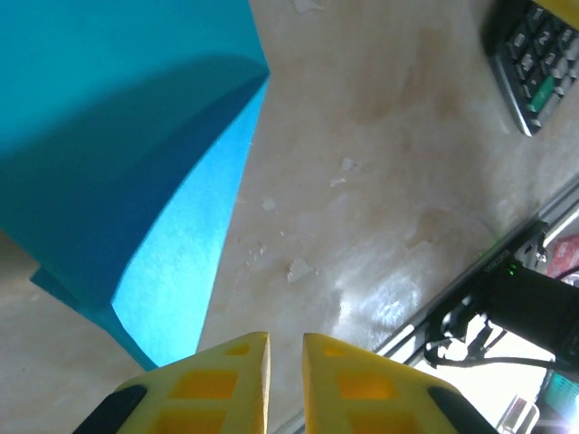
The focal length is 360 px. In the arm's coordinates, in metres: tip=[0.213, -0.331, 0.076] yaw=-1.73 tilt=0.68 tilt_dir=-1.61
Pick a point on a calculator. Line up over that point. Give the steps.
Calculator: at (531, 49)
Spot straight below the gripper: (187, 262)
Error right in the picture ≈ 0.218 m
Error up in the picture ≈ 0.084 m
Picture right, in the arm's axes = (cos(yaw), sin(yaw)) = (cos(-1.73), sin(-1.73)) = (-0.159, -0.987)
Picture up, in the arm's axes = (-sin(yaw), cos(yaw)) = (0.987, -0.159)
Move = error right × picture right + error up × picture up = 0.218 × (-0.159, -0.987) + 0.084 × (0.987, -0.159) = (0.048, -0.229) m
Goal = tip + move = (0.213, -0.331) + (0.048, -0.229) = (0.261, -0.560) m
Distance to move = √(0.048² + (-0.229)²) = 0.234 m
Lined up before the move (within 0.02 m)? 0.234 ≥ 0.02, so no
